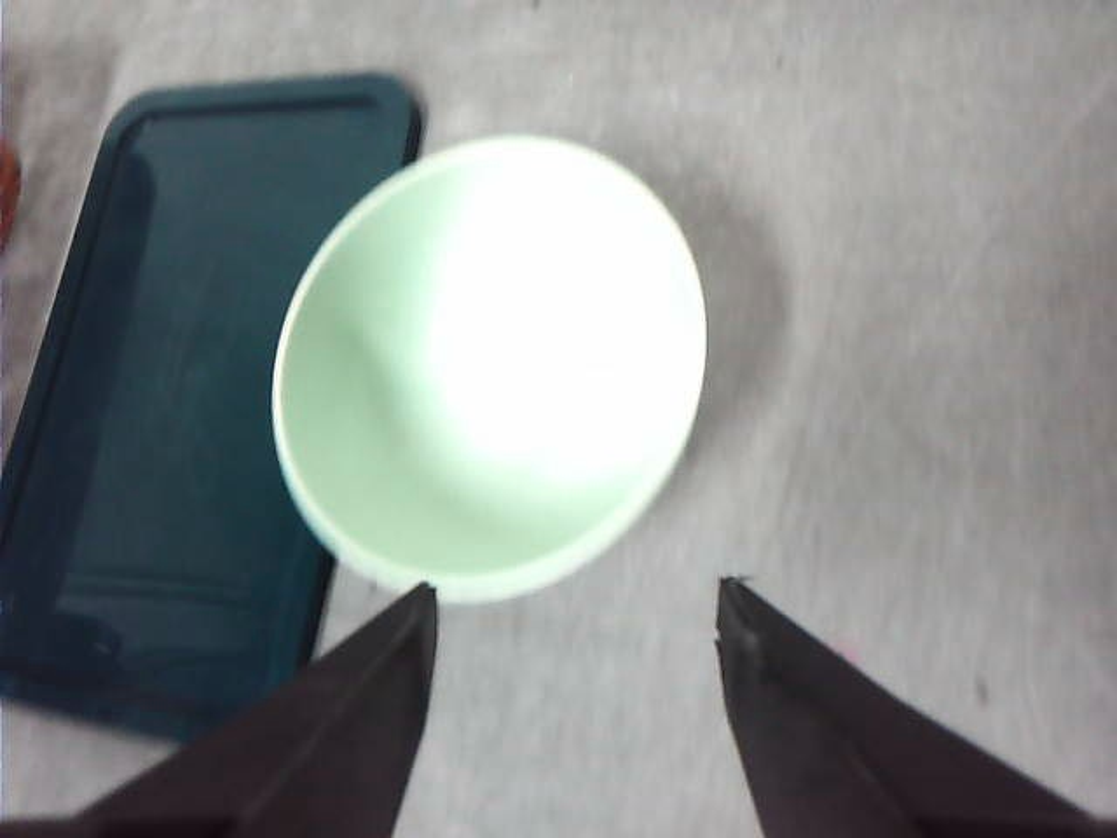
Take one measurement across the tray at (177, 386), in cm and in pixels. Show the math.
True span ≈ 26.8 cm
Edge pixels: (124, 728), (257, 82)
Span in the image = √((257 - 124)² + (728 - 82)²) = 660 px
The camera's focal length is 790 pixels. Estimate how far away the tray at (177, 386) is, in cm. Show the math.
Depth = focal length · true span / span in the image = 790 · 26.8 / 660 = 32.1 cm
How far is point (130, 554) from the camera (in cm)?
30.8
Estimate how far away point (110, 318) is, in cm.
34.3
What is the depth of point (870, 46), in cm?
28.1
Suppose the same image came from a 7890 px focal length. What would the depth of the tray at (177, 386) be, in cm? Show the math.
Depth = focal length · true span / span in the image = 7890 · 26.8 / 660 = 320.4 cm
